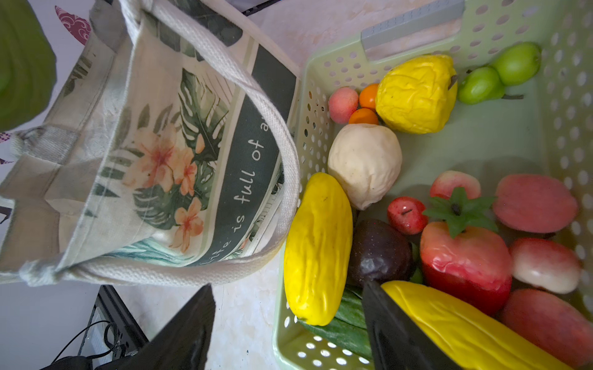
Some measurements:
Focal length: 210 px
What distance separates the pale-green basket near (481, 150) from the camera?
That's 196 millimetres.
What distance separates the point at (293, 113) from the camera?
That's 248 millimetres.
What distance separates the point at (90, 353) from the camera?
That's 526 millimetres.
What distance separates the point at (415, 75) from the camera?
That's 186 millimetres.
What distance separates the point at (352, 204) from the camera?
That's 219 millimetres.
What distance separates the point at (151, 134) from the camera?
That's 120 millimetres.
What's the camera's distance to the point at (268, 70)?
Approximately 211 millimetres.
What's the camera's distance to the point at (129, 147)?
Looks like 110 millimetres.
